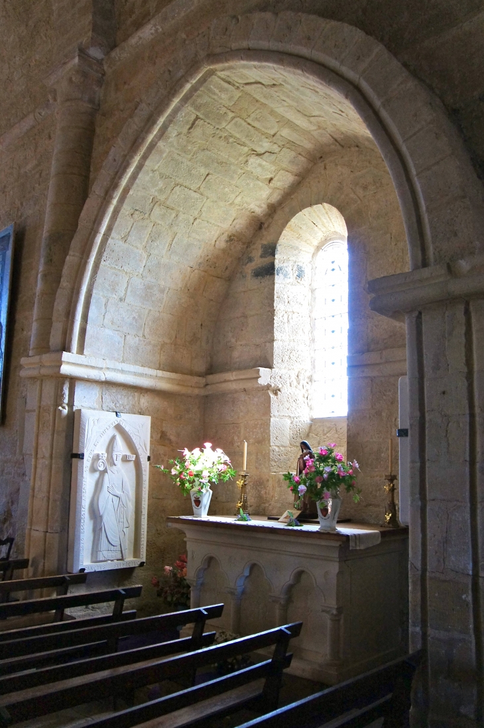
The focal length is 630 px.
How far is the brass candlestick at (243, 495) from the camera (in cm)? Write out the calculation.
Edge pixels: (243, 470), (243, 513)
True size ≈ 37.1 cm
Apparent size = 513 − 470 = 43 px
Distance from the camera = focal length × true size / apparent size = 630 × 37.1 / 43 = 543.6 cm
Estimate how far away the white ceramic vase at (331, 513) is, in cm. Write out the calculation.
Edge pixels: (330, 497), (330, 531)
True size ≈ 23.8 cm
Apparent size = 531 − 497 = 34 px
Distance from the camera = focal length × true size / apparent size = 630 × 23.8 / 34 = 441.0 cm
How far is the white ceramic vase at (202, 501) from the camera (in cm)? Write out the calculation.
Edge pixels: (200, 491), (200, 517)
True size ≈ 23.4 cm
Apparent size = 517 − 491 = 26 px
Distance from the camera = focal length × true size / apparent size = 630 × 23.4 / 26 = 567.0 cm
